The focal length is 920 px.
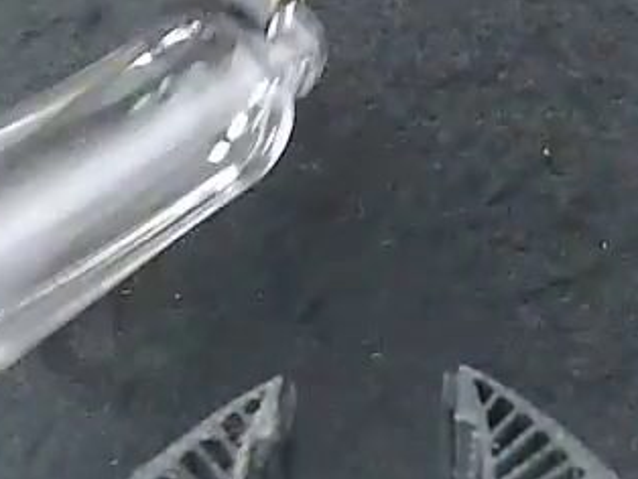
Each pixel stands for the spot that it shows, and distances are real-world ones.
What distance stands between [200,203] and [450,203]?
0.210 feet

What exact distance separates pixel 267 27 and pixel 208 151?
30 millimetres

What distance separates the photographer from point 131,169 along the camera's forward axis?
175mm

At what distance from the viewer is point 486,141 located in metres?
0.224

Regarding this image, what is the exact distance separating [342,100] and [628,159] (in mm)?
72

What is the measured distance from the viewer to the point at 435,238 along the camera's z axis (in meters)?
0.216

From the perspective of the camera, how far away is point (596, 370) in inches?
7.85

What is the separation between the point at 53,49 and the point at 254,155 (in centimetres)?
8.7

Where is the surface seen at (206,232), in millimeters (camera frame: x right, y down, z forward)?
(-27, -2, 225)

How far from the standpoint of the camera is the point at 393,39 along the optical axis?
238 mm

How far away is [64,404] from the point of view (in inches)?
8.44

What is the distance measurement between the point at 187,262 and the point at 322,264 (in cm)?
3.2

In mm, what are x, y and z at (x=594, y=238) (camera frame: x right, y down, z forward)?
(64, 0, 211)

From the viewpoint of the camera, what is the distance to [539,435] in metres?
0.111

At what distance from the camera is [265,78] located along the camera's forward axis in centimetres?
19.0

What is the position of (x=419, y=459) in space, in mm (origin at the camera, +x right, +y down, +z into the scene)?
(22, 48, 198)

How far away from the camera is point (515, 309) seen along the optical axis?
207 millimetres

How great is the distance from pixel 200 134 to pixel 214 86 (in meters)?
0.011
